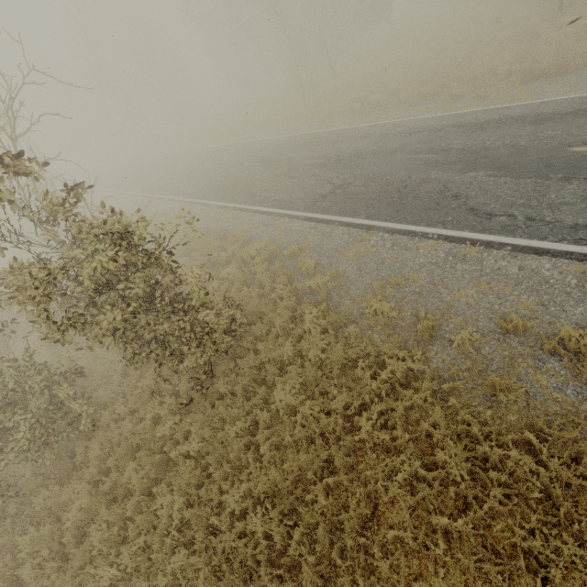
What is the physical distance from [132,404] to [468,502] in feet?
25.9

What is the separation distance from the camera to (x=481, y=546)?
395 centimetres

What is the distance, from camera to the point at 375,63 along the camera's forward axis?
22.1 meters

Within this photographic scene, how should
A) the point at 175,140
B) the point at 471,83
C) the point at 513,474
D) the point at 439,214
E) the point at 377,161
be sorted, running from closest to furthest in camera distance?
the point at 513,474 < the point at 439,214 < the point at 377,161 < the point at 471,83 < the point at 175,140

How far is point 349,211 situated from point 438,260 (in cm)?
376

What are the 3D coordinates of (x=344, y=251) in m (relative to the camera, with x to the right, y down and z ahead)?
(1.56, -1.28, 8.98)

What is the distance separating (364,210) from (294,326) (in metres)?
4.80

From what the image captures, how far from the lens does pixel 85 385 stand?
927 centimetres

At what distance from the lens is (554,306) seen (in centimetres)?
549

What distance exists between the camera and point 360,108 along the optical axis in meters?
17.5

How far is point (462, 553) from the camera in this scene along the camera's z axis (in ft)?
13.0

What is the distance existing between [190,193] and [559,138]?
57.4 ft

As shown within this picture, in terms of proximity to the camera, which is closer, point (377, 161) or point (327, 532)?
point (327, 532)

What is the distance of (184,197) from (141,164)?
19.1 meters

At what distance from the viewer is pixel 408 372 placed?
5.70 metres

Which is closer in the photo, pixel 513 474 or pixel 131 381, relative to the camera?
pixel 513 474

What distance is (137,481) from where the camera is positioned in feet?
20.1

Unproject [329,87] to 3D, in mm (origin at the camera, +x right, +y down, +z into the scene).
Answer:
(2797, -15895, 22656)

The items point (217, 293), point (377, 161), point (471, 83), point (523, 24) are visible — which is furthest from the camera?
point (523, 24)

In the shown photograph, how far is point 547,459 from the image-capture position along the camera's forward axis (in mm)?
3875

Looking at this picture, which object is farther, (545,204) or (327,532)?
(545,204)

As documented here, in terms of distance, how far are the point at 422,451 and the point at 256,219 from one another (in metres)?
10.5

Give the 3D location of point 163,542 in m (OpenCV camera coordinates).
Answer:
(-2.41, 4.62, 5.44)
